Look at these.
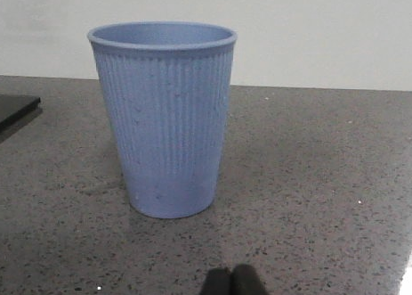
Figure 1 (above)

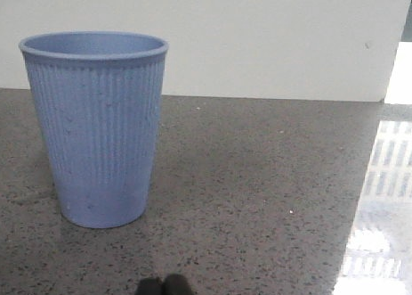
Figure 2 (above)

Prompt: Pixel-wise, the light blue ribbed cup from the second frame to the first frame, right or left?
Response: right

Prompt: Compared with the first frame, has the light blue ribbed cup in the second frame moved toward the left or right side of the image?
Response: left

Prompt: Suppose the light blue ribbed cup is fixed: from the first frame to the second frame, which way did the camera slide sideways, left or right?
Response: right

